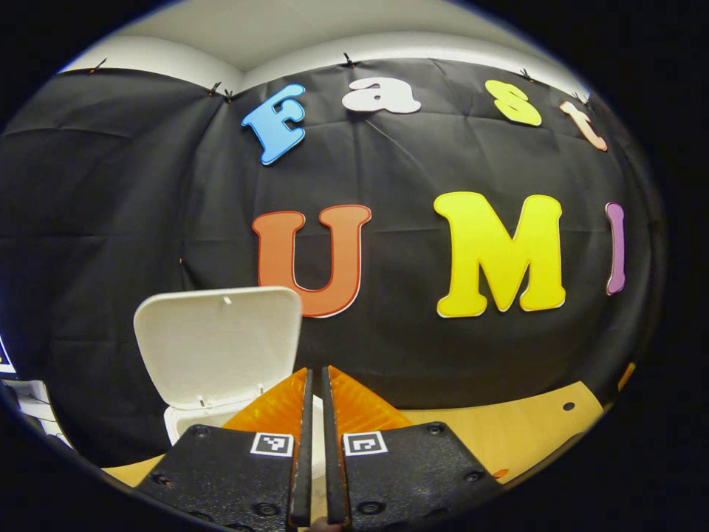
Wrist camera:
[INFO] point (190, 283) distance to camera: 613 millimetres
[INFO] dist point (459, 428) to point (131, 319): 985 millimetres
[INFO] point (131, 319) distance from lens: 446 millimetres
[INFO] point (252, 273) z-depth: 581 millimetres
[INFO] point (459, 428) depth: 427 millimetres
